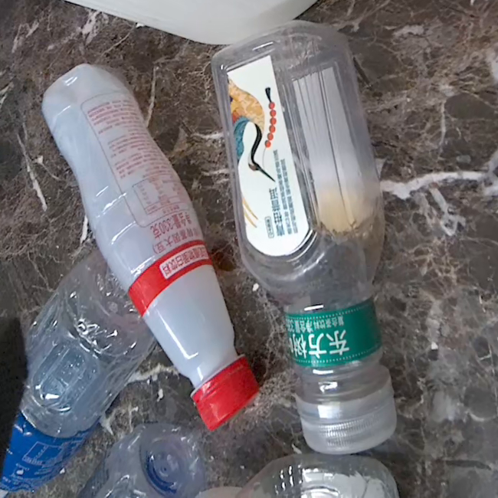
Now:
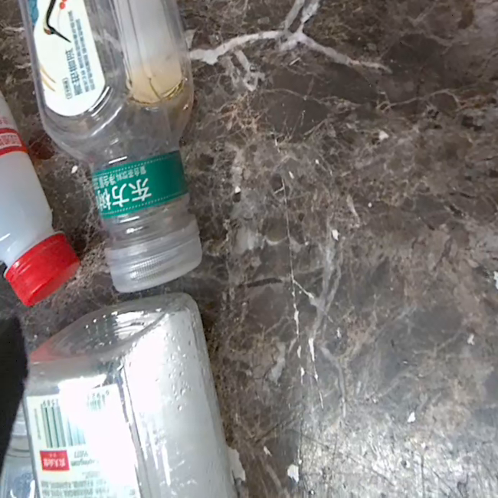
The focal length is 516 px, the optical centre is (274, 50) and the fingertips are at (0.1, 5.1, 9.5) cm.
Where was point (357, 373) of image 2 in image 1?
out of view
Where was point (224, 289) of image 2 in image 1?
[418, 459]
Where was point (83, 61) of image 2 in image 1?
[286, 203]
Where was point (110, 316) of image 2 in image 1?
[298, 468]
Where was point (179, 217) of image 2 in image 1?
[376, 376]
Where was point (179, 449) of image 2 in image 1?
out of view
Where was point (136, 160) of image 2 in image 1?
[334, 309]
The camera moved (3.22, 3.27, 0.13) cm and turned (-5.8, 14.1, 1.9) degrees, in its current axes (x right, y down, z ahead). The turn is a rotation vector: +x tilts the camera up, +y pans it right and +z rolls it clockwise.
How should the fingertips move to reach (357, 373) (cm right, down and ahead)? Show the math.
Match in image 1: out of view, so can't triangulate
Depth ≈ 21.2 cm
Right of the camera ≈ 3.4 cm
Down from the camera ≈ 12.3 cm
Offset = (right, down, depth) - fingertips = (3.4, 12.3, 21.2) - (0.1, 5.1, 9.5) = (3.3, 7.2, 11.7) cm
If I closed now, would that point be between the fingertips? no
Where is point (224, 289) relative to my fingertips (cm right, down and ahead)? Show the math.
Match in image 1: (418, 459)
Lens distortion: small, but non-square pixels can throw off triangulation
Depth ≈ 23.8 cm
Right of the camera ≈ -2.3 cm
Down from the camera ≈ 10.2 cm
Offset = (right, down, depth) - fingertips = (-2.3, 10.2, 23.8) - (0.1, 5.1, 9.5) = (-2.4, 5.1, 14.3) cm
If I closed now, would that point be between the fingertips? no
